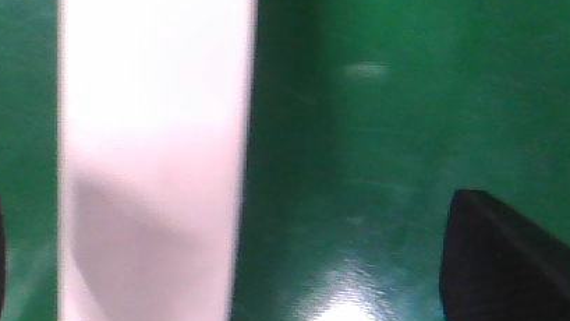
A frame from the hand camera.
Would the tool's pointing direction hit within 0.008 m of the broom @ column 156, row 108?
no
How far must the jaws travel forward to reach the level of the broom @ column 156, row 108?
0.027 m
